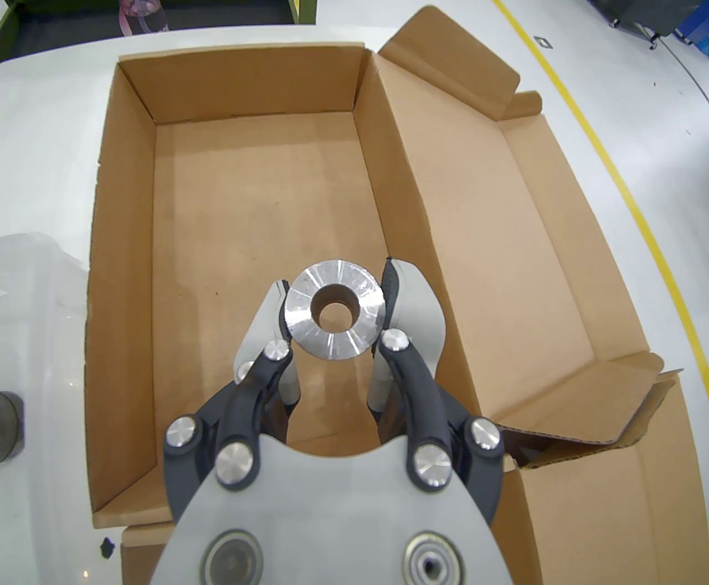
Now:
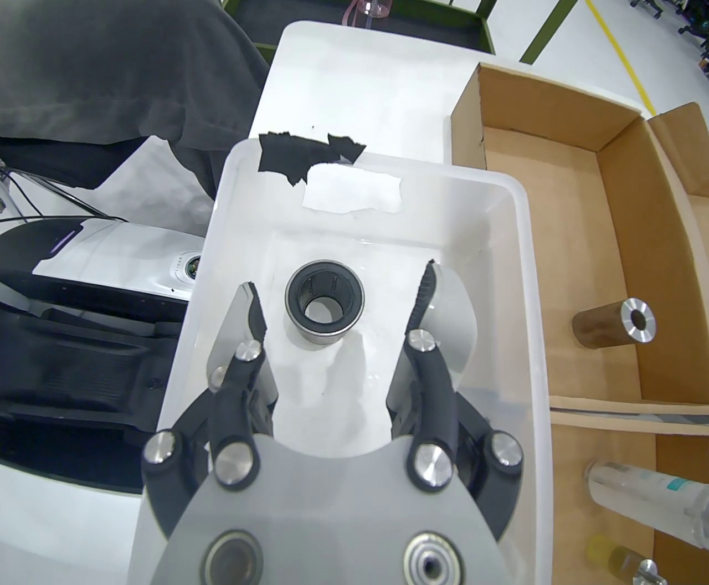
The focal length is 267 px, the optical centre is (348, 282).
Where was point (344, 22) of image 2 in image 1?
[123, 31]
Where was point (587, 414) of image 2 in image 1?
hidden
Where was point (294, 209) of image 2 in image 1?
out of view
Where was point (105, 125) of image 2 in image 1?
out of view
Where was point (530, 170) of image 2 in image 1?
[258, 160]
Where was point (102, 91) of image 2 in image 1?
out of view
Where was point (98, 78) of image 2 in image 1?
out of view
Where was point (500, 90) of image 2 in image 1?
[170, 78]
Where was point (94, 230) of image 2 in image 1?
out of view
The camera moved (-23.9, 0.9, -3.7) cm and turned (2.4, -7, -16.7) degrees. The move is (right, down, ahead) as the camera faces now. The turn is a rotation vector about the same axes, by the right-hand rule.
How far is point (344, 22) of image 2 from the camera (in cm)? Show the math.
In image 1: (123, 31)
Lens distortion: too large to triangulate
Estimated depth ≈ 61.6 cm
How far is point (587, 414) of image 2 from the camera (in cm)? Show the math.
In image 1: hidden, so can't triangulate
Estimated depth ≈ 16.9 cm
